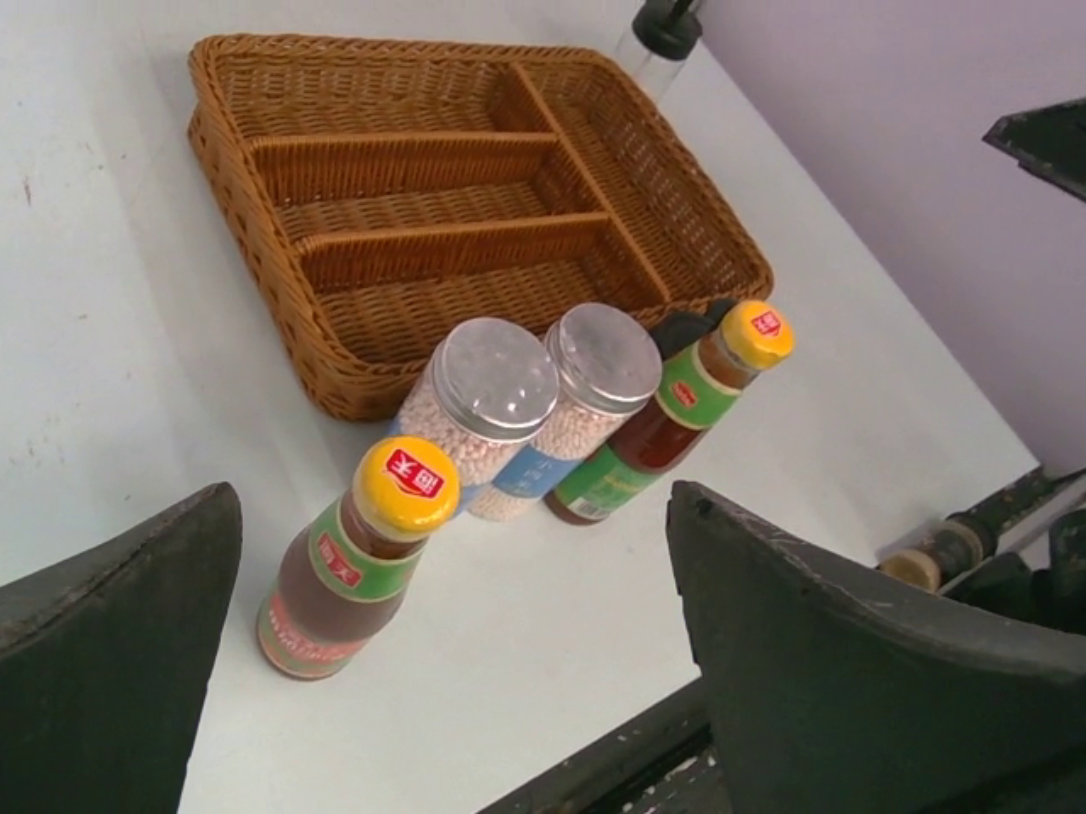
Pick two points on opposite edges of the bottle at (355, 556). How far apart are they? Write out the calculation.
Real span ≈ 4.3 cm
Edges: (313, 521), (403, 596)
Apparent span = √((403 − 313)² + (596 − 521)²) = 117 px
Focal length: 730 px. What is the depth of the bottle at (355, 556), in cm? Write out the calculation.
Distance = focal length × real span / apparent span = 730 × 4.3 / 117 = 26.8 cm
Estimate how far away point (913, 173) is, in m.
0.799
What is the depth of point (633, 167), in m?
0.670
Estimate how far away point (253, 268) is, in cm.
47.1
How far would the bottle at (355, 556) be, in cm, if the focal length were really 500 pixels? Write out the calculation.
Distance = focal length × real span / apparent span = 500 × 4.3 / 117 = 18.4 cm
